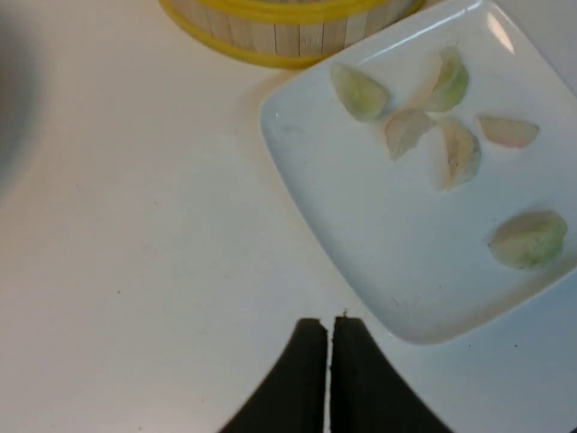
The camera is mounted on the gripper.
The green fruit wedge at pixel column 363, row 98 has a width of 1 in.
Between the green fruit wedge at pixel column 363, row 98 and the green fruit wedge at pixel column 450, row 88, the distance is 3 in.
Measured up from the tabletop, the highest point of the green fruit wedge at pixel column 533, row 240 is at 1 in.
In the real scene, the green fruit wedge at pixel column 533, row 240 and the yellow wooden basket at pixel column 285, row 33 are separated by 9 in, point to point.
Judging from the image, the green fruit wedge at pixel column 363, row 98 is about 2 in long.
